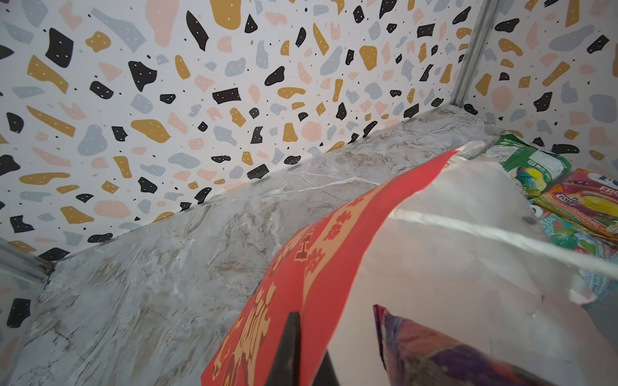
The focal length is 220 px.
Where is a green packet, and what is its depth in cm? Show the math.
Pixel: (533, 166)
Edges: (500, 137), (551, 182)
Size in pixels = sqrt((551 - 500)^2 + (182 - 137)^2) = 68 px
Real size: about 13.9 cm
Depth = focal length * real size / size in pixels = 220 * 13.9 / 68 = 45.0 cm
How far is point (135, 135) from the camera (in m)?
0.427
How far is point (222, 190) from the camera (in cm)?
57.7
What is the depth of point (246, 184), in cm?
54.9
